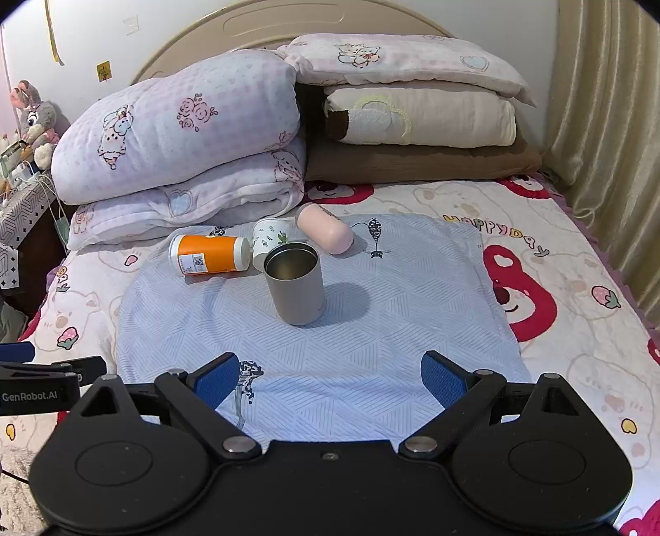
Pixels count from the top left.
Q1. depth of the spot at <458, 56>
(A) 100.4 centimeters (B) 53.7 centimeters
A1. (B) 53.7 centimeters

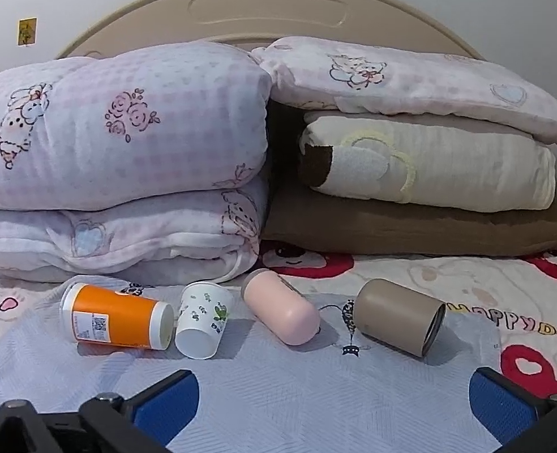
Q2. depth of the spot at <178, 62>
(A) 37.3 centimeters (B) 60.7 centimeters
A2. (B) 60.7 centimeters

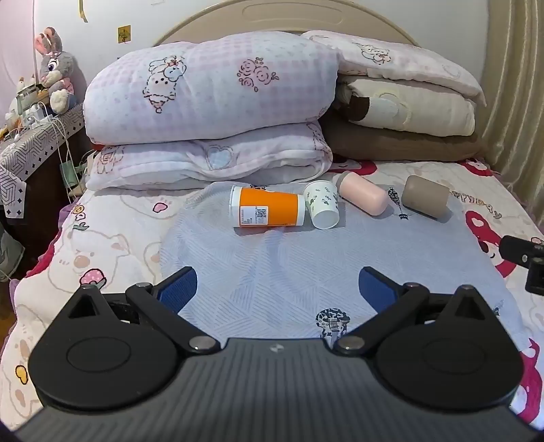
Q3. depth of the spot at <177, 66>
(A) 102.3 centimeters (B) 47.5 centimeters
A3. (B) 47.5 centimeters

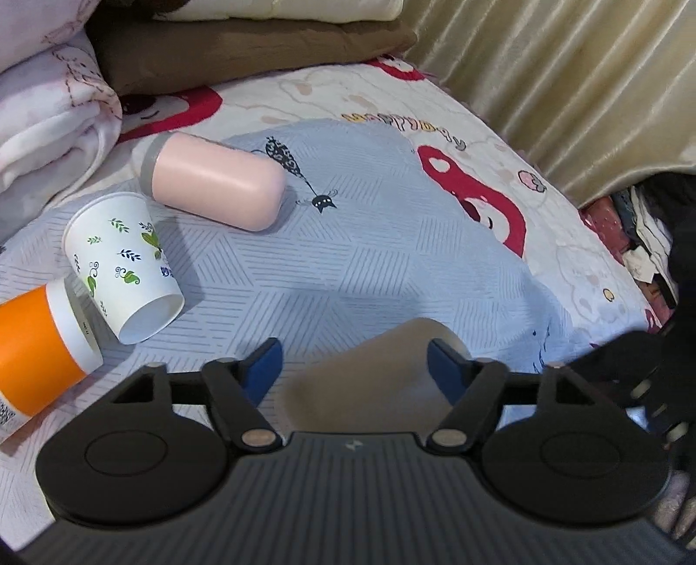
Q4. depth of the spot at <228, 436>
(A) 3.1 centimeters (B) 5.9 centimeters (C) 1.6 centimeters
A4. (B) 5.9 centimeters

